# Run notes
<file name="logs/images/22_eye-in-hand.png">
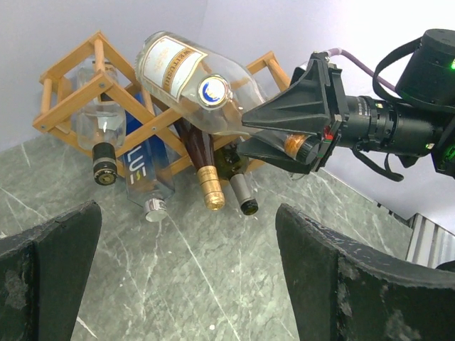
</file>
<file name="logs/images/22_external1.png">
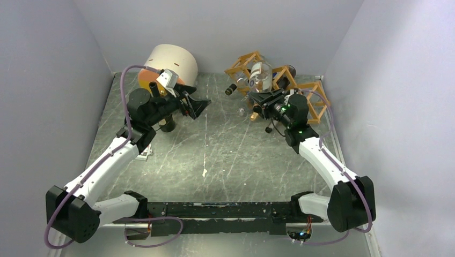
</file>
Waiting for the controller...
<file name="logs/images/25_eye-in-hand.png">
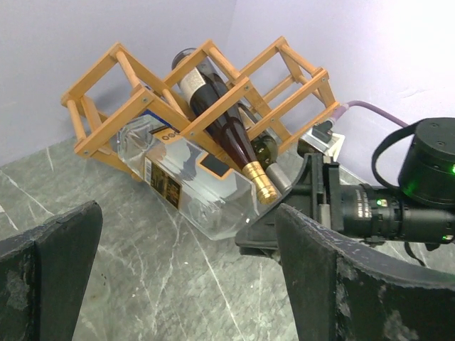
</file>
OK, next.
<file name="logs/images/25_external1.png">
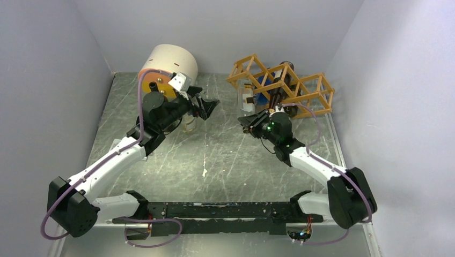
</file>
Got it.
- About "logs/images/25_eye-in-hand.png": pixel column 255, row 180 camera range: 46.3 cm
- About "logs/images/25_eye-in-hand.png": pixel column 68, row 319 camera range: 10.6 cm
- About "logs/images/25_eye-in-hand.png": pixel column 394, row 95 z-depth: 65.5 cm
